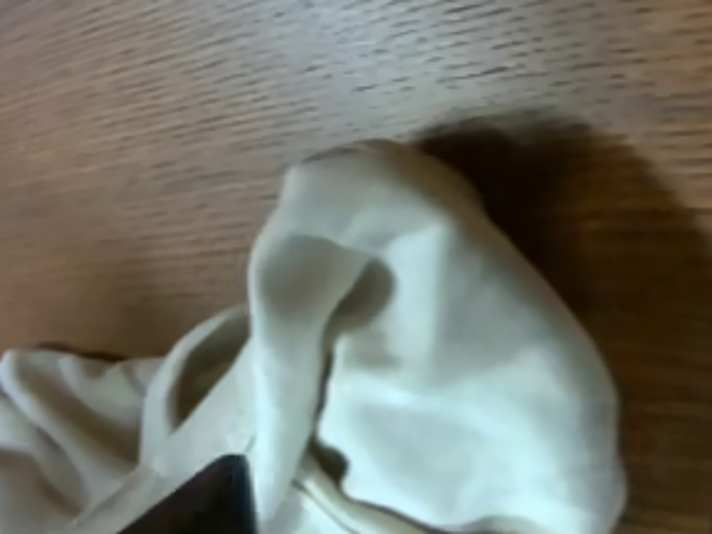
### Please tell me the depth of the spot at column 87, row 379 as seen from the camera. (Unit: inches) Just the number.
9.8

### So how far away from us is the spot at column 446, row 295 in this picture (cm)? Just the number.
12.4

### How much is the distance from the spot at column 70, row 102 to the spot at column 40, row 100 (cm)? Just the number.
1.3

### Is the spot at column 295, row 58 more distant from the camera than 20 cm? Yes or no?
No

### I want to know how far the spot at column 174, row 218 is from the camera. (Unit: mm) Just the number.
209

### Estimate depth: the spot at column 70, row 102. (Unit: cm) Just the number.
22.0

